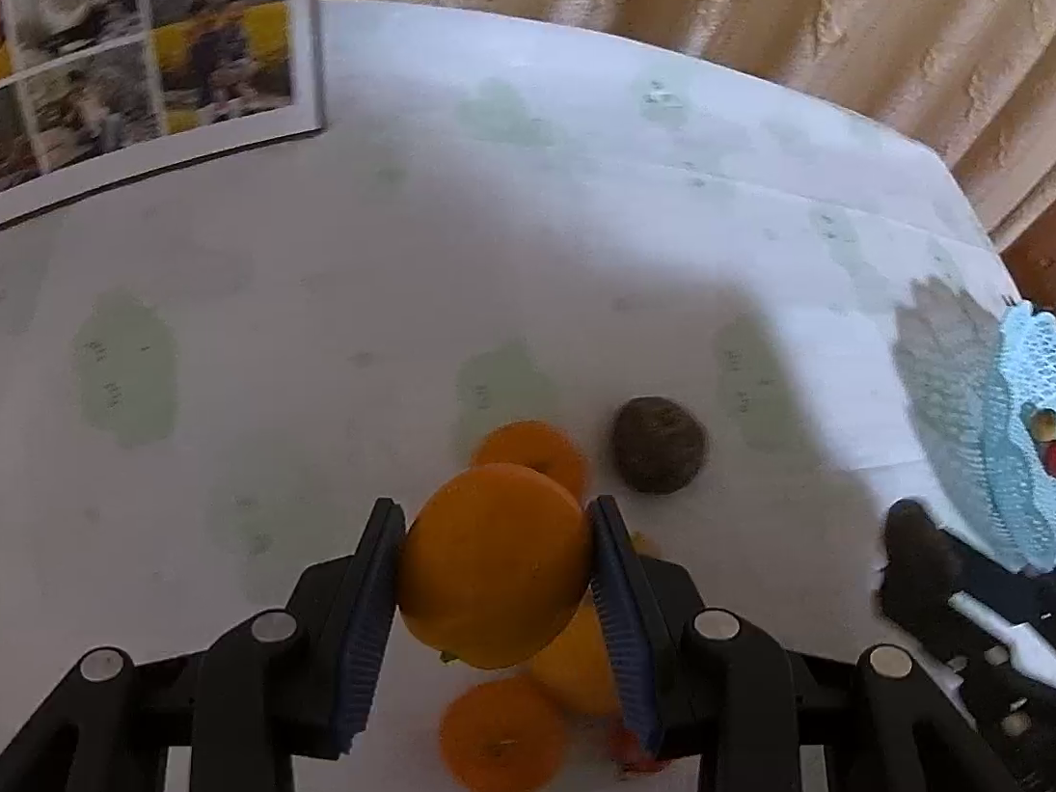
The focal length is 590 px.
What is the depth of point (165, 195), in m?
0.246
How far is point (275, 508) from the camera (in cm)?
19.2
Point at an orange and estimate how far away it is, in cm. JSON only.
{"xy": [498, 550], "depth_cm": 10.0}
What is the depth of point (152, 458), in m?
0.189
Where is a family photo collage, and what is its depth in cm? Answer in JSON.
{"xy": [117, 40], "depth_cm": 19.8}
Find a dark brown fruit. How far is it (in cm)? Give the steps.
Pixel: (658, 441)
Opposite edges: (659, 396), (659, 494)
Span in the image = 494 - 396 = 98 px
Actual span ≈ 3.7 cm
Depth = focal length · actual span / span in the image = 590 · 3.7 / 98 = 22.3 cm
